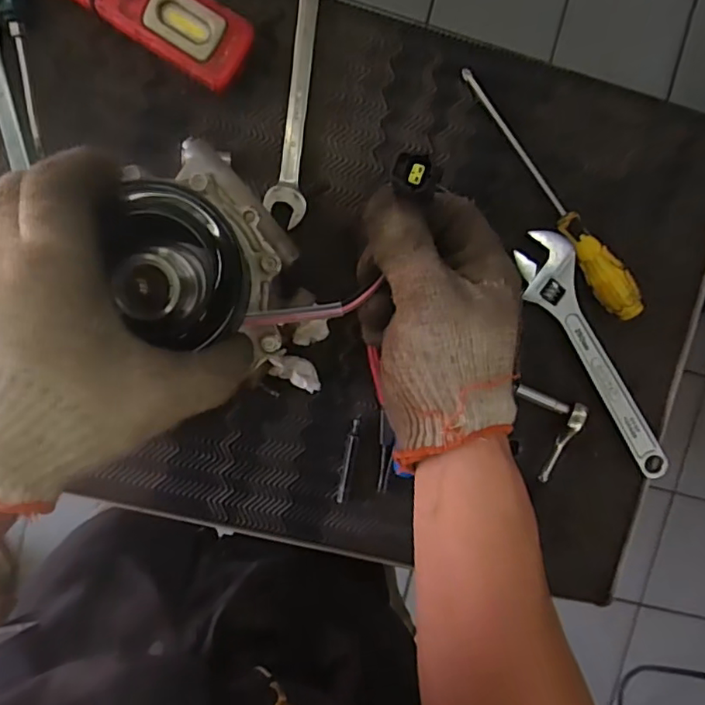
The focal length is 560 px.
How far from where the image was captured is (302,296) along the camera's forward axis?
467 millimetres

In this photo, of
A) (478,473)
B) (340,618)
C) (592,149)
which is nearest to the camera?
(478,473)

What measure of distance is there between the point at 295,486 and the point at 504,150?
1.128ft

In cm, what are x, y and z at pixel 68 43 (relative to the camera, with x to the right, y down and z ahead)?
(-22.2, -24.2, 44.2)

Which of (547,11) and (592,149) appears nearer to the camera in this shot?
(592,149)

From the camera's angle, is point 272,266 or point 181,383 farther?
point 272,266

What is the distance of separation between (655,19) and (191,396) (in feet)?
5.021

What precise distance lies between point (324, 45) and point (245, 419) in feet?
1.047

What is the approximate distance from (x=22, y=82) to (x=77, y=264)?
296 millimetres

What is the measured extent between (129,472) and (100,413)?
10.47 inches

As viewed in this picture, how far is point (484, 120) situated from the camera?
0.481 meters

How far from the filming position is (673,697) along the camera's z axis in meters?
1.626

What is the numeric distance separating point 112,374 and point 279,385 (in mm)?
246

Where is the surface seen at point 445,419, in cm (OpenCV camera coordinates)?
(4.7, 3.3, 28.2)

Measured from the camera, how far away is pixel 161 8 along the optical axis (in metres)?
0.422

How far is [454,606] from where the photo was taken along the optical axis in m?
0.309

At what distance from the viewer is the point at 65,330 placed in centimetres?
22.9

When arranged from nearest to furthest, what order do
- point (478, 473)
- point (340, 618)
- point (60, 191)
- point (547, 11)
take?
point (60, 191) → point (478, 473) → point (340, 618) → point (547, 11)

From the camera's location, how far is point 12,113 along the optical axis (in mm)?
441

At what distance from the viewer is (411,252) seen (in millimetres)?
286

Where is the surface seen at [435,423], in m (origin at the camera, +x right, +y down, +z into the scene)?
(0.042, 0.036, 0.286)

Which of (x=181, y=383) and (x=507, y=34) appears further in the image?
(x=507, y=34)

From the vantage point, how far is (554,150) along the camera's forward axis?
494mm
